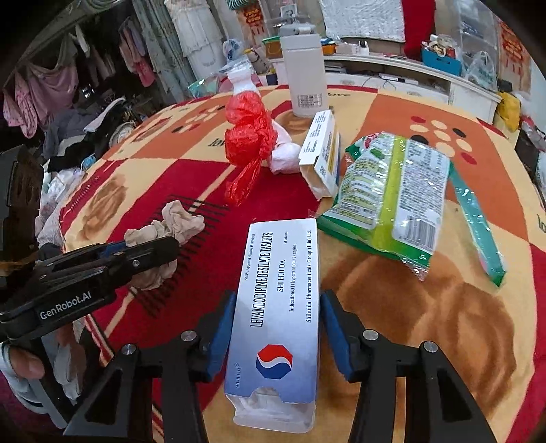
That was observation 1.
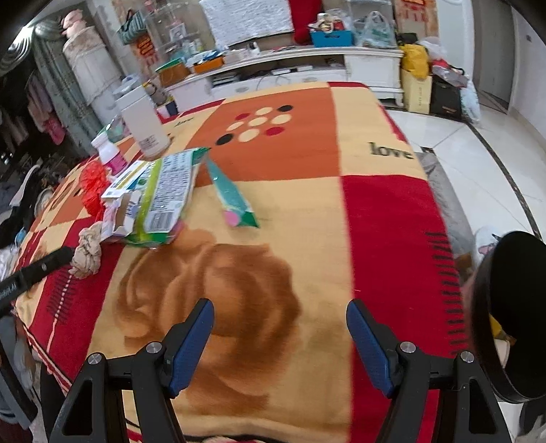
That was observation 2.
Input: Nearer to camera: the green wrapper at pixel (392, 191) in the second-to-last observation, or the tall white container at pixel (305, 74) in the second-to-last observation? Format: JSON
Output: {"result": "green wrapper"}
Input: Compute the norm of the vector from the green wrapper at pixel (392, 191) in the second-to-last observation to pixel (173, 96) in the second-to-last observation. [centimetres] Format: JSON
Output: {"result_cm": 256.0}
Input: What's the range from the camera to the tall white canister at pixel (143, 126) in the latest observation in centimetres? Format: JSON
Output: {"result_cm": 35.4}
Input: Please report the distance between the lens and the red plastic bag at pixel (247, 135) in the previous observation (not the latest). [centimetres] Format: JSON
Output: {"result_cm": 18.4}
